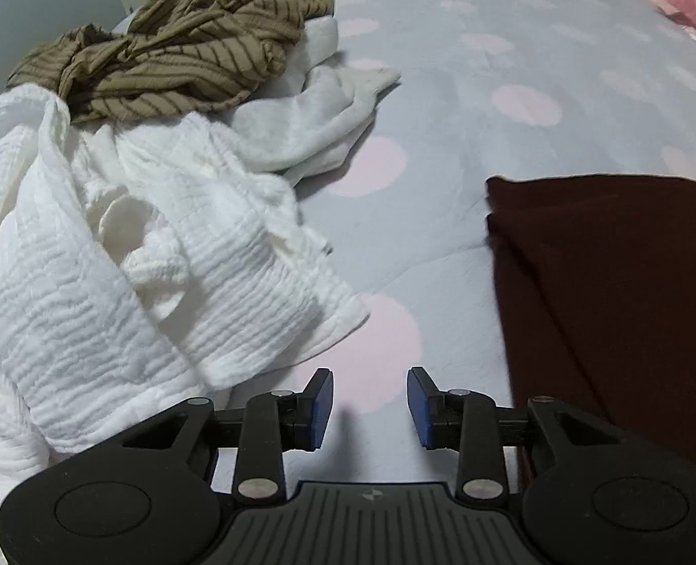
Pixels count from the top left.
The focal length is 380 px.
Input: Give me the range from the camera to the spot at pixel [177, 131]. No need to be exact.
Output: 9 in
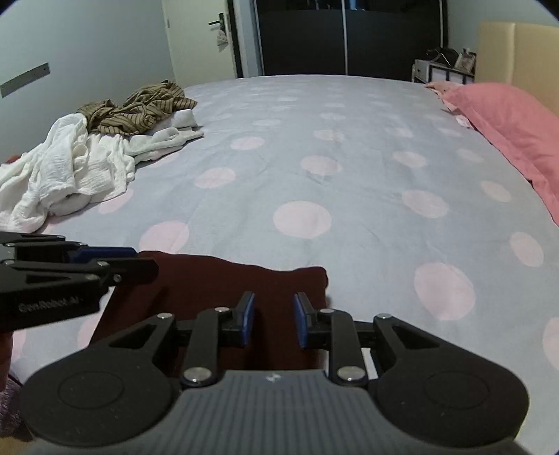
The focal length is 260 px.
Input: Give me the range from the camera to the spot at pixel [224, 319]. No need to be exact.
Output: 4 in
